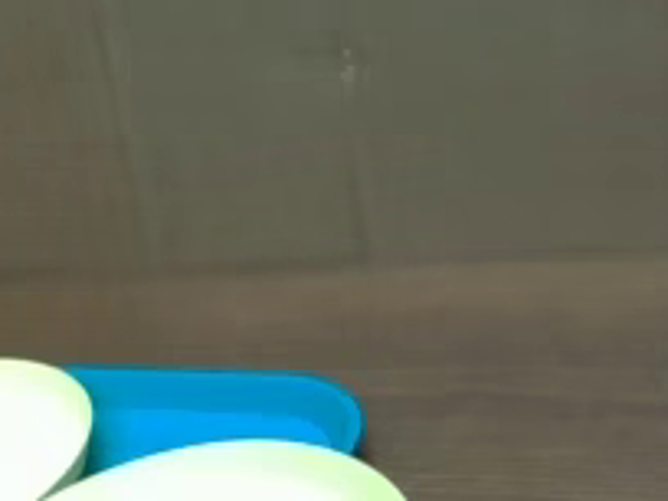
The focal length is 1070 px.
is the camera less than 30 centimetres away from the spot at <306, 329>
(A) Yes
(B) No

B

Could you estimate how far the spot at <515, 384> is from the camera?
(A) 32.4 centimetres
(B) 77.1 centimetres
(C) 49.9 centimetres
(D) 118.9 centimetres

C

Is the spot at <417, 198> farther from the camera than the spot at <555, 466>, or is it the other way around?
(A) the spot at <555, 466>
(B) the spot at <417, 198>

B

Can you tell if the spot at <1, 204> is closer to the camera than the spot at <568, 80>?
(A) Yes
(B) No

B

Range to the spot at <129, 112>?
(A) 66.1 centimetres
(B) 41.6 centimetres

A

